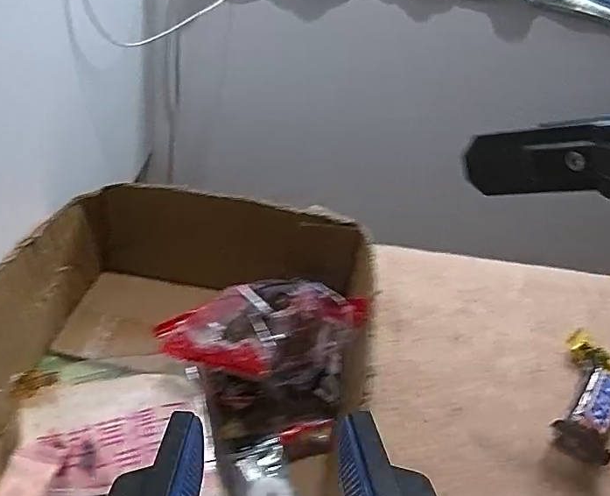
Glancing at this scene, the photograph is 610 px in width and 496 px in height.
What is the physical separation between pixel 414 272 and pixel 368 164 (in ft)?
1.503

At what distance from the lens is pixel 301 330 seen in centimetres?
22.1

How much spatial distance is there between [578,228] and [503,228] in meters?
0.145

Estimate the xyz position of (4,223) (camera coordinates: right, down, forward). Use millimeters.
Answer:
(-218, -21, 350)

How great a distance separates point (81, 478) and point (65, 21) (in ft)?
1.266

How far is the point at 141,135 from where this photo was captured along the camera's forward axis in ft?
2.326

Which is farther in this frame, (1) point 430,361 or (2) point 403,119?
(2) point 403,119

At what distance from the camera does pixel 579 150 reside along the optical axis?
0.130 meters

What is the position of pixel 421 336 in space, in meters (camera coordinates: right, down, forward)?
(0.070, 0.052, 0.315)

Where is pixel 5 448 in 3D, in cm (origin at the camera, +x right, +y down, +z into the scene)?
(-13.5, 8.9, 20.5)

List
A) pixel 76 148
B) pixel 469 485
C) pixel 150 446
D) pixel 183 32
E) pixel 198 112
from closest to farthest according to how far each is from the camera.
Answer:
1. pixel 150 446
2. pixel 469 485
3. pixel 76 148
4. pixel 183 32
5. pixel 198 112

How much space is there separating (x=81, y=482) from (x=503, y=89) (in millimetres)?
745

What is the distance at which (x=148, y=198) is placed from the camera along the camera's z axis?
0.992ft

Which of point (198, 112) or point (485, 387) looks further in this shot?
point (198, 112)

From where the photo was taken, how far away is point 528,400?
0.281 m

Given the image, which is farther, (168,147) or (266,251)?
(168,147)

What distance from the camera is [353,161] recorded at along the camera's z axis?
0.800 meters

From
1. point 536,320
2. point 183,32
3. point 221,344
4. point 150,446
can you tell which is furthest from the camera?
point 183,32

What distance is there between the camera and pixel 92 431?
0.613ft

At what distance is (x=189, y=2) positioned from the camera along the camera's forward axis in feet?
2.167

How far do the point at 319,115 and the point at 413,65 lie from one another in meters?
0.153

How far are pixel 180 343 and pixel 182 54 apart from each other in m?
0.598

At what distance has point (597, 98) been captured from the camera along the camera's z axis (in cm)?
72.8
